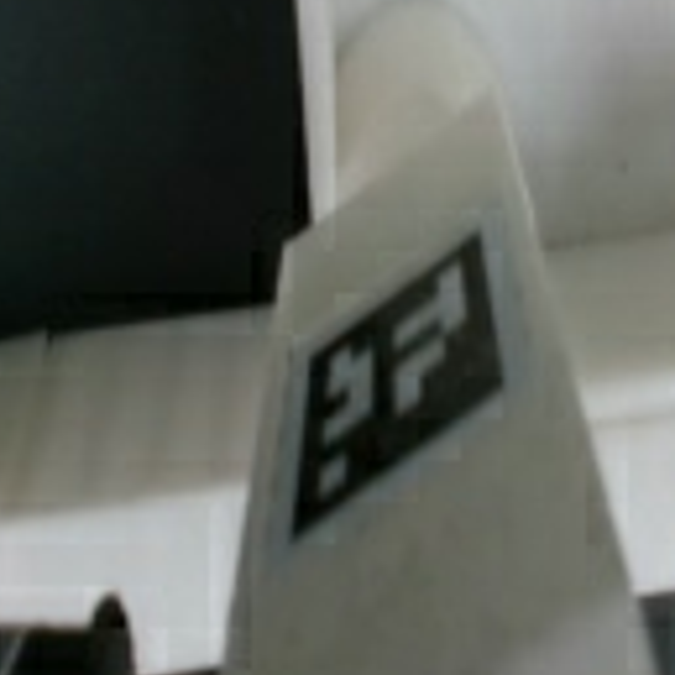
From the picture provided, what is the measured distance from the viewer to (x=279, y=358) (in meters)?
0.094

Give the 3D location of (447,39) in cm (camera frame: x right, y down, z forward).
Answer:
(1.8, -2.7, 13.1)

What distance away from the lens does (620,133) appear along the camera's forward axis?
0.142m

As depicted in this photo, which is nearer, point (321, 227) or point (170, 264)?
point (321, 227)

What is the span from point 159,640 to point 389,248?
5.7cm

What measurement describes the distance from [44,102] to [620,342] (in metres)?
0.097

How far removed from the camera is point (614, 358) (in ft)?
0.431

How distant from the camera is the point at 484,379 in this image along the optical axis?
0.073 m

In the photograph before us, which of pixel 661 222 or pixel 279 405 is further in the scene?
pixel 661 222

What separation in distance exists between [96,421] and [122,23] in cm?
3.6

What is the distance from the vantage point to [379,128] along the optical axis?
12.2cm

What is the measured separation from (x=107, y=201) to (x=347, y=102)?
44 mm

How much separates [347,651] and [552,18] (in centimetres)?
9.2

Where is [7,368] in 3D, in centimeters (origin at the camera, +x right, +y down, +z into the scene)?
(-5.4, 0.3, 14.5)

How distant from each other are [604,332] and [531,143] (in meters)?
0.023

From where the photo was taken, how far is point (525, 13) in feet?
0.445

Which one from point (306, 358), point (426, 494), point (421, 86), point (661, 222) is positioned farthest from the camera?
point (661, 222)

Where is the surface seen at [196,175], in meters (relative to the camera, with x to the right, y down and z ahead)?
(-0.024, -0.016, 0.144)

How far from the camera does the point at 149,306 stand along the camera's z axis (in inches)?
5.90

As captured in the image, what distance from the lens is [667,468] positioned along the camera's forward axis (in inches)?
5.20

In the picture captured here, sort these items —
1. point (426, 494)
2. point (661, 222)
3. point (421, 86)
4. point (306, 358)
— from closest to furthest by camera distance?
point (426, 494), point (306, 358), point (421, 86), point (661, 222)

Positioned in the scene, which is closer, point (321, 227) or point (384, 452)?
point (384, 452)

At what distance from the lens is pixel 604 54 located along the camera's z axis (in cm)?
13.8
